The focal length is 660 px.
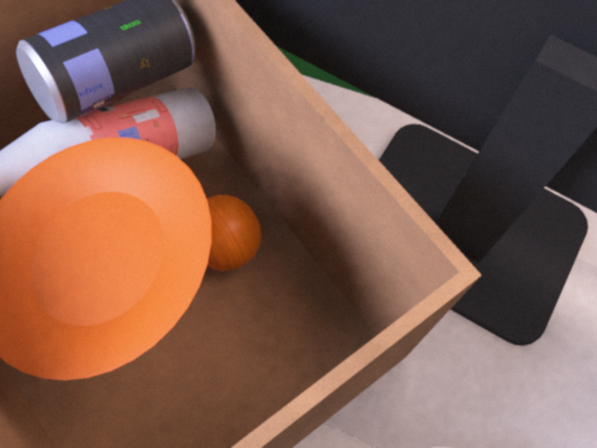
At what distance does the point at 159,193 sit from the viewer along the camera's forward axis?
47.1 centimetres

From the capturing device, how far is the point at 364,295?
0.580 metres

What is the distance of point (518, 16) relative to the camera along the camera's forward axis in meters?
0.421

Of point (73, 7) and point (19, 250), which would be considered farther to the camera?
point (73, 7)

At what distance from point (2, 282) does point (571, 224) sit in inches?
20.74

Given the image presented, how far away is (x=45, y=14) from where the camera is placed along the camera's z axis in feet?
1.810

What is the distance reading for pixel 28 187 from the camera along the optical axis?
49.1 cm

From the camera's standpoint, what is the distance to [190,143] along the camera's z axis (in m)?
0.579

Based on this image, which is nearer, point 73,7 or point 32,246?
point 32,246

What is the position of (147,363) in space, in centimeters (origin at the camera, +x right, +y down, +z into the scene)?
(-13.4, 12.4, 58.9)

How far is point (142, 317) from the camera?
1.418 feet

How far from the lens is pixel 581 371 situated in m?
0.616

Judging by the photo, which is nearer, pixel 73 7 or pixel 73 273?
pixel 73 273

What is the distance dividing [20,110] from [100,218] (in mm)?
211

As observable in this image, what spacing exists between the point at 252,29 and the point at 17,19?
20.5 cm

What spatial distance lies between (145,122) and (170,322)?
19.8 cm

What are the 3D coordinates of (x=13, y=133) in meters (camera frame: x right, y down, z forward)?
(-0.274, -0.087, 0.639)
